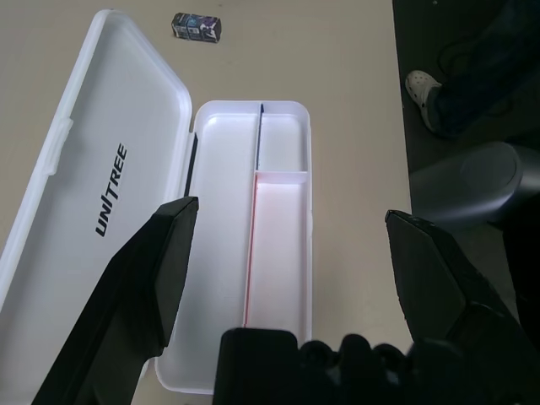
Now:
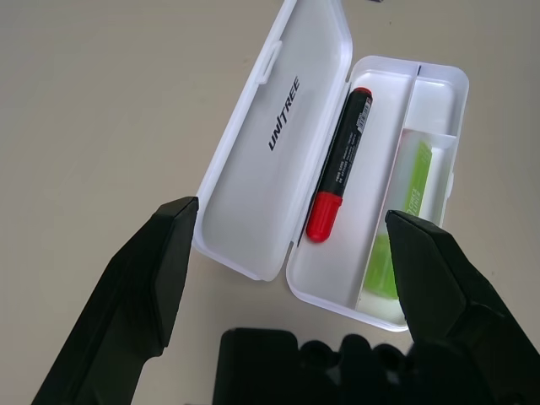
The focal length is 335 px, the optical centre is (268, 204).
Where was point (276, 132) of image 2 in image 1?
[104, 214]
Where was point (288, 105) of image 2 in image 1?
[115, 179]
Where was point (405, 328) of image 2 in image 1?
hidden
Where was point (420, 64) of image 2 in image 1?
[261, 102]
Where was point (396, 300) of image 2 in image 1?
hidden
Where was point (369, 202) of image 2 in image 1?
[236, 258]
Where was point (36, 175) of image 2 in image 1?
out of view
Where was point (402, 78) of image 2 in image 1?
[249, 117]
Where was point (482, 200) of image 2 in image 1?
[344, 231]
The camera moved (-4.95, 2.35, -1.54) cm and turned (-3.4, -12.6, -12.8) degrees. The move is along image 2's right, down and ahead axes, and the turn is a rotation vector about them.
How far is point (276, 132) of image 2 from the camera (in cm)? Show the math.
Same point in image 1: (104, 214)
Lens distortion: small
Corrected for the turn = (104, 214) rotated by (3.4, 12.6, 12.8) degrees = (191, 168)
Disparity in x = 191 − 276 = -85 px
Pixels from centre = 191 − 268 = -77 px
Depth = (focal length × move right − pixels from centre × move ahead) / disparity = (335 × (-4.95) − (-77) × (-1.54)) / (-85) = (-1658.25 − 118.58) / (-85) = -1776.83 / (-85) = 20.9 cm
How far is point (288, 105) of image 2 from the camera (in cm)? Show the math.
Same point in image 1: (115, 179)
Lens distortion: small
Corrected for the turn = (115, 179) rotated by (3.4, 12.6, 12.8) degrees = (206, 138)
Disparity in x = 206 − 288 = -82 px
Pixels from centre = 206 − 268 = -62 px
Depth = (focal length × move right − pixels from centre × move ahead) / disparity = (335 × (-4.95) − (-62) × (-1.54)) / (-82) = (-1658.25 − 95.48) / (-82) = -1753.73 / (-82) = 21.4 cm
